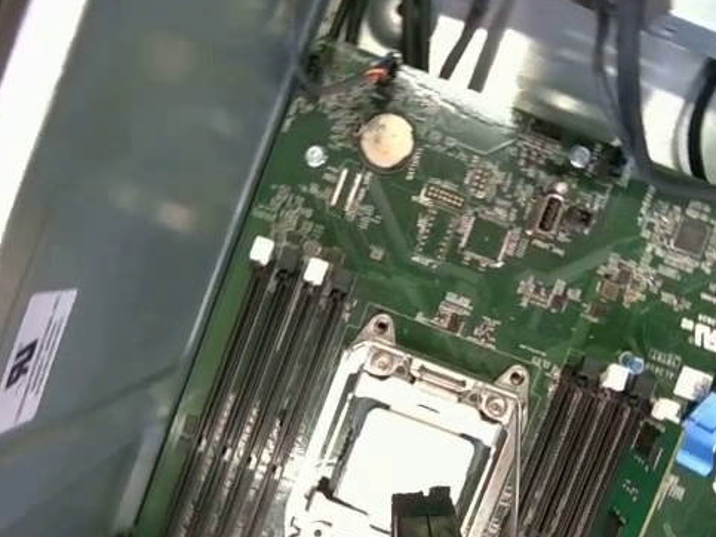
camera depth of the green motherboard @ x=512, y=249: 8.8 in.
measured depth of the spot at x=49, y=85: 3.1 in.
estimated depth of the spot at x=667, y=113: 9.2 in.
